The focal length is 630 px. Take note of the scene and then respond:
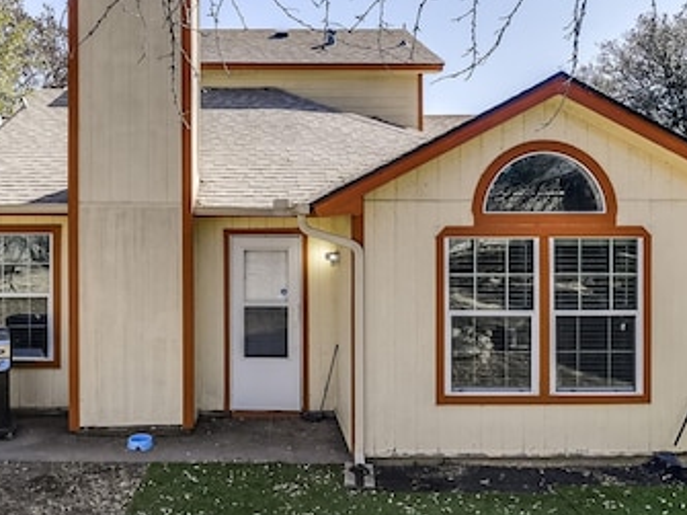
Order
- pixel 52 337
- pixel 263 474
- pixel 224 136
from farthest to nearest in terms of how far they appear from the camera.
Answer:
pixel 224 136 > pixel 52 337 > pixel 263 474

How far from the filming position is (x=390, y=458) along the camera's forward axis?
6.42 m

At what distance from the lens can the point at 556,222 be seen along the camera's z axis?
642 centimetres

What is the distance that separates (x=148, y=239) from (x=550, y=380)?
442 cm

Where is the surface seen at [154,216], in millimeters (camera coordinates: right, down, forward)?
(-2139, -465, 6865)

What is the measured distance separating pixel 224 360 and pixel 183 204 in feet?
6.76

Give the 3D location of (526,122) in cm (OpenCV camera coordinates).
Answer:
(173, -133, 632)

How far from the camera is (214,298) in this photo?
7.60 meters

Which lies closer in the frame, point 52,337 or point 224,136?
point 52,337

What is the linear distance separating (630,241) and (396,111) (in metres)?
6.87

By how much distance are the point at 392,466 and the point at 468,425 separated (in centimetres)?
85

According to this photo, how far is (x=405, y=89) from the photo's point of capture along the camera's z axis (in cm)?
1265

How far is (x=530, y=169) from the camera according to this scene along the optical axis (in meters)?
6.39

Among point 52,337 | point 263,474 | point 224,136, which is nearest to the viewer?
point 263,474

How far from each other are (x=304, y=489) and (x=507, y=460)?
2.11 metres

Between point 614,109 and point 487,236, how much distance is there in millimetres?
1646

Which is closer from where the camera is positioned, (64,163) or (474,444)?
(474,444)

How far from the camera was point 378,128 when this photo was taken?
34.9 feet

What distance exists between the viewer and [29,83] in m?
19.2

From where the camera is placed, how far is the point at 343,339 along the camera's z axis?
739cm

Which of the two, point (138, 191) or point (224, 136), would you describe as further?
point (224, 136)

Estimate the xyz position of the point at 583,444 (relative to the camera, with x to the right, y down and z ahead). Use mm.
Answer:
(2299, 1809, 6624)

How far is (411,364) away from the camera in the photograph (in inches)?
250
